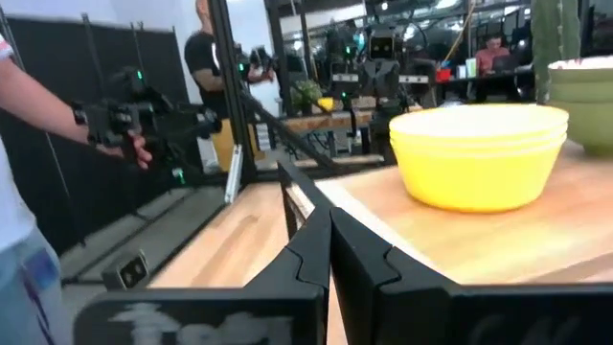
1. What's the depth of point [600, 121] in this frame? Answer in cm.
25.2 cm or so.
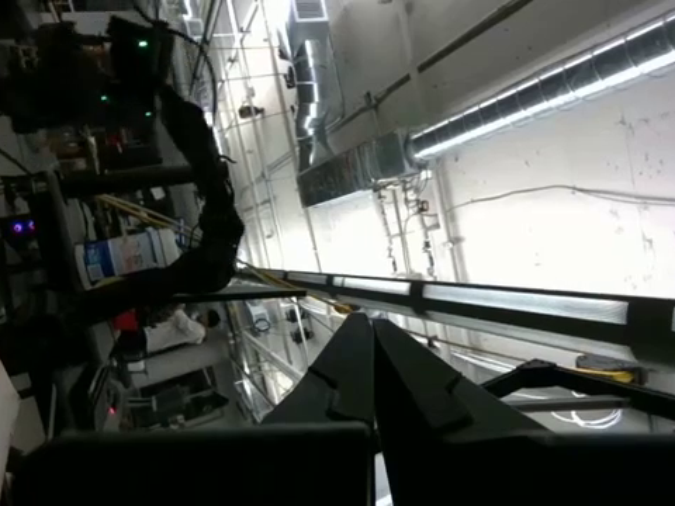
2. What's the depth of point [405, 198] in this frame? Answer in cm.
320.8 cm or so.
